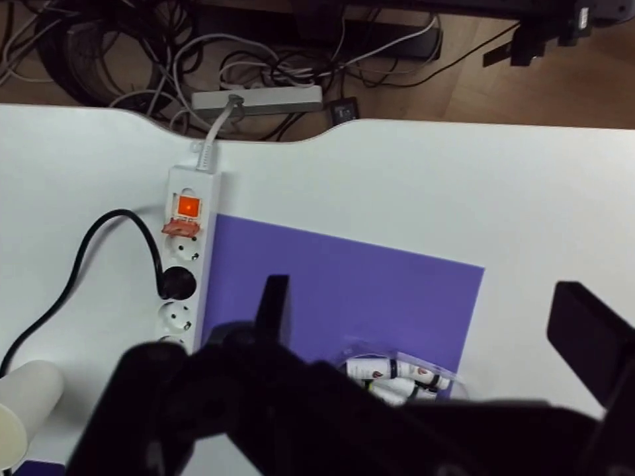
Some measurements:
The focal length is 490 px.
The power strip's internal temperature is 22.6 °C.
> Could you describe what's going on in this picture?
A white table is seen from above, with a white power strip, a purple sheet and a clear bag of small white cylinders on it. A white cup-like object sits at the left edge, and dark gripper parts cover much of the bottom. Beyond the table, a tangle of cables lies around a brown floor.
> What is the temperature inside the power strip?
22.6 °C
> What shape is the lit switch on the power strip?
It is roughly square.
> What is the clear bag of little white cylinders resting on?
It is resting on the purple sheet.
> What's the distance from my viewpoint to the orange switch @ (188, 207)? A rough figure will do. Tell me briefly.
Close to 521 millimeters.
